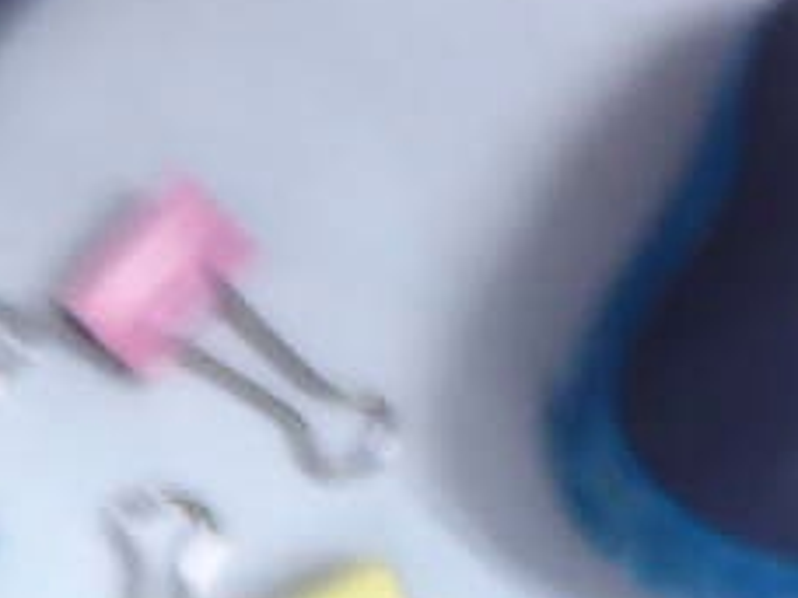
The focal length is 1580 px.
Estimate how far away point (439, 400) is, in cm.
22.4
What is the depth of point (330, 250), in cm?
22.9
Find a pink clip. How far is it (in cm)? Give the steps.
Pixel: (155, 274)
Opposite edges: (97, 341), (223, 215)
Apparent size = √((223 − 97)² + (341 − 215)²) = 178 px
Real size ≈ 2.6 cm
Distance from the camera = focal length × real size ÷ apparent size = 1580 × 2.6 ÷ 178 = 23.1 cm
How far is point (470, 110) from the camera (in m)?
0.23
